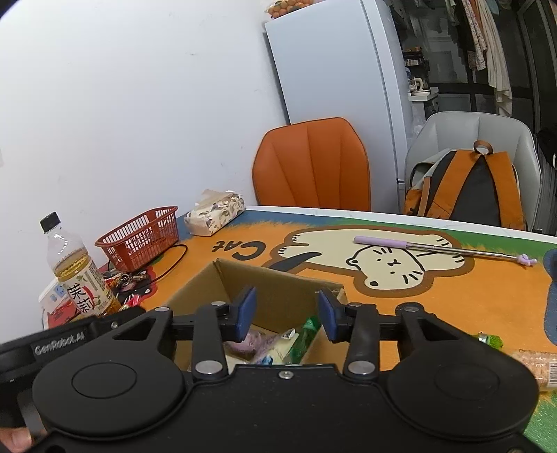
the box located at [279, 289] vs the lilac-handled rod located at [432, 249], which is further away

The lilac-handled rod is farther.

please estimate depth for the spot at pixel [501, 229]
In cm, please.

Somewhere near 34.6 centimetres.

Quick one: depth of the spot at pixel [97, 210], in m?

Roughly 0.595 metres from the viewpoint.

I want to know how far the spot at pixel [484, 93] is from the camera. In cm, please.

Somewhere near 191.0 centimetres.

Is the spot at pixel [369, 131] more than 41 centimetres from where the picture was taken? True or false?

True.

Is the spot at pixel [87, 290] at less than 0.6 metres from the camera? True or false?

True.

